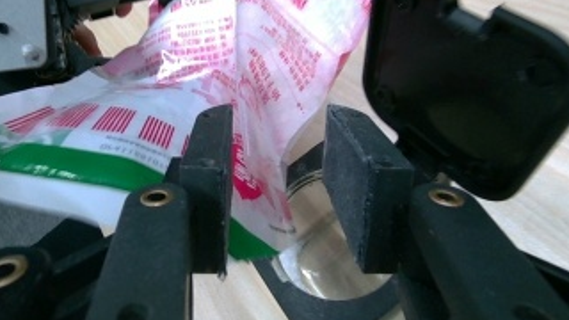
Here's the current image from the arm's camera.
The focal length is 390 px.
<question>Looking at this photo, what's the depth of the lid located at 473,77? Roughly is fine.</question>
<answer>12 centimeters</answer>
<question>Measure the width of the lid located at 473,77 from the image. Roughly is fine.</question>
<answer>7 centimeters</answer>
